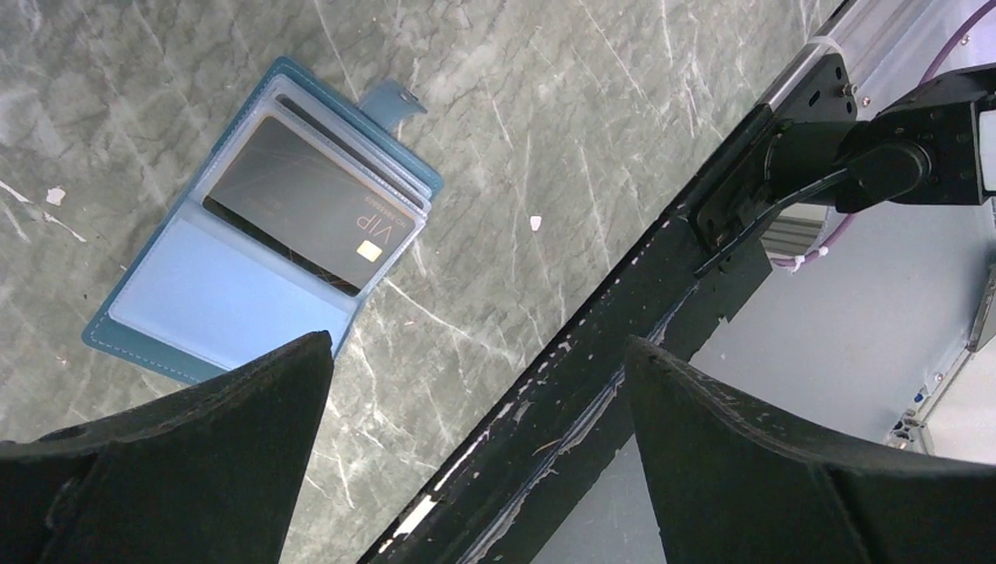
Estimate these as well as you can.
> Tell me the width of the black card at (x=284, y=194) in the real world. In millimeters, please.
52 mm, roughly.
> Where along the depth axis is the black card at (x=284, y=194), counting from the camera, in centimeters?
The camera is 23.9 cm from the black card at (x=284, y=194).
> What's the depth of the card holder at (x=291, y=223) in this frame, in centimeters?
The depth is 24.5 cm.
